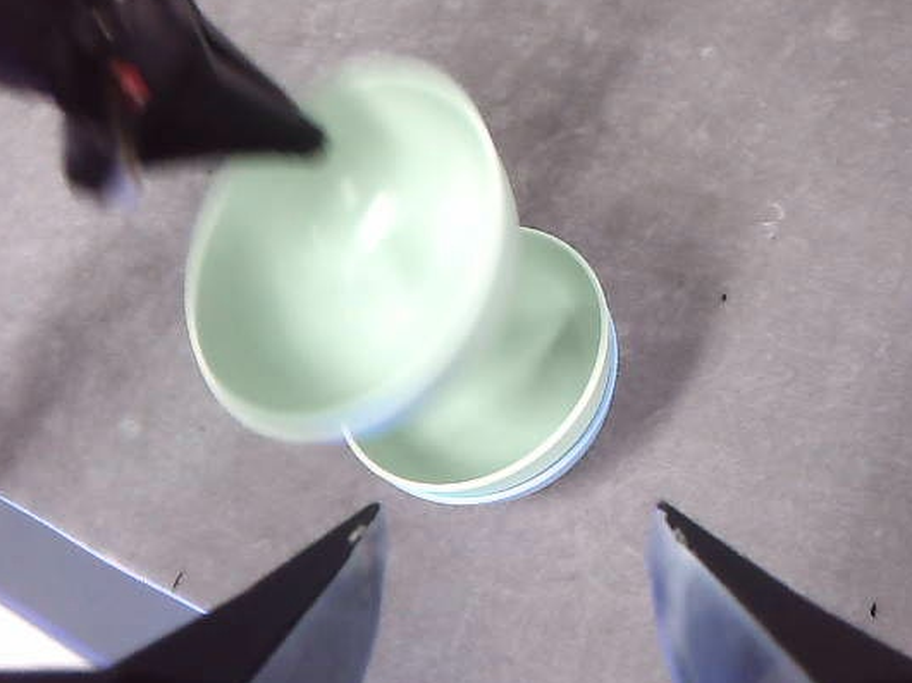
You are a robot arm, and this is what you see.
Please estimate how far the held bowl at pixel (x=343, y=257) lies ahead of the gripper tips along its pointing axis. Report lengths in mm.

~208 millimeters

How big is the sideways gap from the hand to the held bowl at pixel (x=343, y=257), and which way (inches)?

left: 2.9 inches

